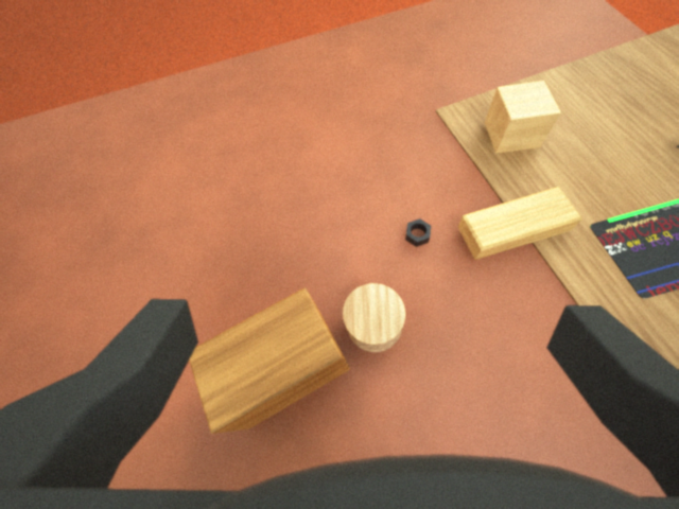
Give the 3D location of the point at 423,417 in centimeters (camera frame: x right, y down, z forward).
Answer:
(4.7, 9.0, 18.1)

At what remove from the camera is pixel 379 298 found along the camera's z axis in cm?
18.7

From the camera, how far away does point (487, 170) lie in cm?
24.5

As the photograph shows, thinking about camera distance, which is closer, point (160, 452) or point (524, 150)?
point (160, 452)

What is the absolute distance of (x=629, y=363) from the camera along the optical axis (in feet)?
0.228

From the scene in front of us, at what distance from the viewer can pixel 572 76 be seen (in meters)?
0.277

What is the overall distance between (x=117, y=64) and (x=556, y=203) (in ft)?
8.575

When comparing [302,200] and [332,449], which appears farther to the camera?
[302,200]

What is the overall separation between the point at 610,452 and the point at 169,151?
14.64 inches

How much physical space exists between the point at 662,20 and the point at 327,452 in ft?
8.372

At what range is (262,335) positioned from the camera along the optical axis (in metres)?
0.161

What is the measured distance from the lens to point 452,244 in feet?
0.736

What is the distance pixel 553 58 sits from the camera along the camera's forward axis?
292 mm

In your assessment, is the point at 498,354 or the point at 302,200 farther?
the point at 302,200

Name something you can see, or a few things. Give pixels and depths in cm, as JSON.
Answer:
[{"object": "nut", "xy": [420, 226], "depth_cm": 22.8}, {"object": "cube", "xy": [521, 117], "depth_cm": 22.1}, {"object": "cylinder", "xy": [373, 317], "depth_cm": 18.3}, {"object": "block", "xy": [265, 364], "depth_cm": 15.5}]

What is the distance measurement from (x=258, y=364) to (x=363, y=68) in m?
0.288

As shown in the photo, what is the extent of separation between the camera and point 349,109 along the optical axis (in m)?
0.292

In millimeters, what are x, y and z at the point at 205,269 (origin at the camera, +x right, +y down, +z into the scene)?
(-97, 11, 237)
